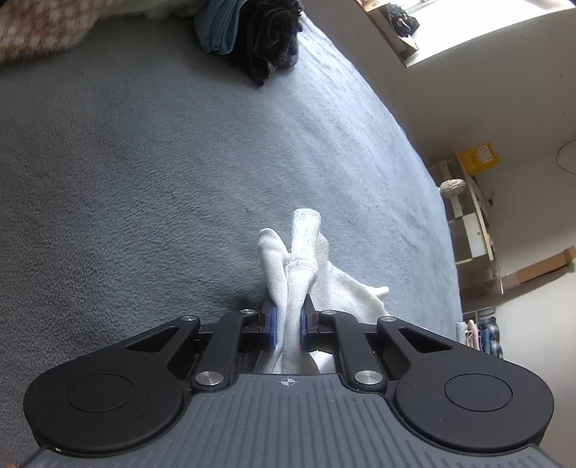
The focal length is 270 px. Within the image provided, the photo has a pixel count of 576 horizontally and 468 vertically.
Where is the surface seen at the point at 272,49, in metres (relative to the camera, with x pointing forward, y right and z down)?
(0.257, -0.020, -0.219)

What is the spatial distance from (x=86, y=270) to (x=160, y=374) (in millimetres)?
80

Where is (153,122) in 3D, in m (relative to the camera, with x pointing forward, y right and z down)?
(0.154, -0.092, -0.078)

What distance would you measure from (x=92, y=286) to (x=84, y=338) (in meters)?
0.026

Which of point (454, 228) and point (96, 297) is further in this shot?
point (454, 228)

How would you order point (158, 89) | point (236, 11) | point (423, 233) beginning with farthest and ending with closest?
1. point (423, 233)
2. point (236, 11)
3. point (158, 89)

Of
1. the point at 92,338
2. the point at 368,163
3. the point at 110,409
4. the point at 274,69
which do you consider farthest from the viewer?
the point at 368,163

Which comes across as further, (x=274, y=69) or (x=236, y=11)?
(x=274, y=69)

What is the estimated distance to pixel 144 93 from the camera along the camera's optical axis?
15.3 cm

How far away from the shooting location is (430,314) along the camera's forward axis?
46.3 centimetres

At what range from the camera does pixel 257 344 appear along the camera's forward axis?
10.2 centimetres

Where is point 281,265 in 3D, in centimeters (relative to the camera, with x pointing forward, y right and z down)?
(14.8, -0.4, 1.5)

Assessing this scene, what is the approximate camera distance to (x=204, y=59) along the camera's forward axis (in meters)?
0.209

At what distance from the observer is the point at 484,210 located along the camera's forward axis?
1.506 metres

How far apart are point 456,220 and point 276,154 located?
1.608 metres

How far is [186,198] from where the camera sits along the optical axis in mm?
160

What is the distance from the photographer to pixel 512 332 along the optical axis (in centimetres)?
125.2

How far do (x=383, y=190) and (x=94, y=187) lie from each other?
42.5cm

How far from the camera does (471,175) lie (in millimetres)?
1478

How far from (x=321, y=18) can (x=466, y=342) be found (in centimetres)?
148.3

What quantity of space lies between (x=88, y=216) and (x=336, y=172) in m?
0.270

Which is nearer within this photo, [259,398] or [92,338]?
[259,398]

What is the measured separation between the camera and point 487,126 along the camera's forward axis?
130.7 centimetres
